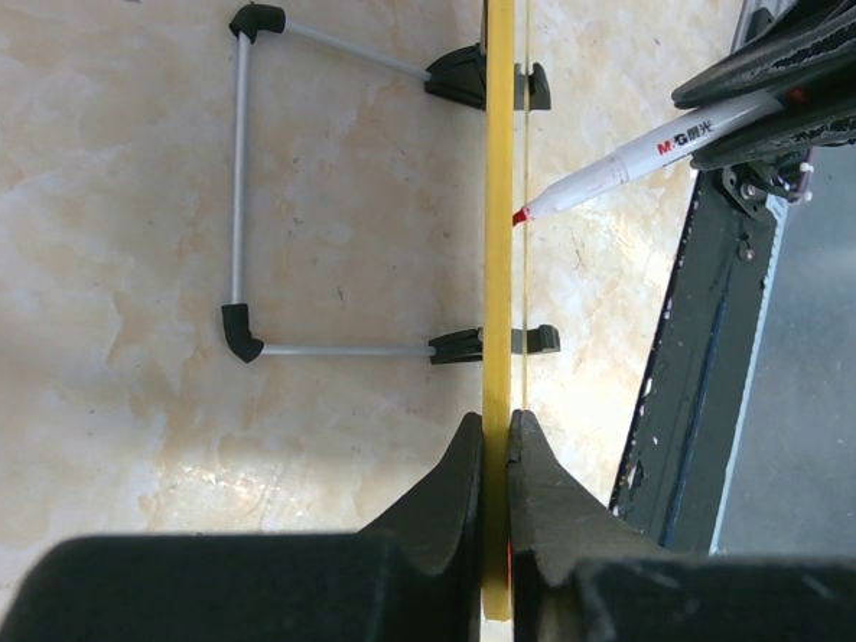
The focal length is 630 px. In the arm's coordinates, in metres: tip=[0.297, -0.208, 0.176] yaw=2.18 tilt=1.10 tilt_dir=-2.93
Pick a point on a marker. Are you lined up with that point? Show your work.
Marker: pixel (708, 123)
Where the gripper would land, going straight down: (279, 416)
Error right in the picture ~ 0.046 m
Error up in the picture ~ 0.079 m
Picture right, in the arm's axes = (cos(yaw), sin(yaw)) = (cos(2.18), sin(2.18)) = (-0.572, 0.820)
Picture up, in the arm's axes = (-sin(yaw), cos(yaw)) = (-0.820, -0.572)
Move = error right * picture right + error up * picture up = 0.046 * (-0.572, 0.820) + 0.079 * (-0.820, -0.572) = (-0.091, -0.007) m
Goal = tip + move = (0.297, -0.208) + (-0.091, -0.007) = (0.206, -0.215) m
Length of the move = sqrt((-0.091)**2 + (-0.007)**2) = 0.091 m
Lined up (within 0.02 m)? 0.091 >= 0.02, so no
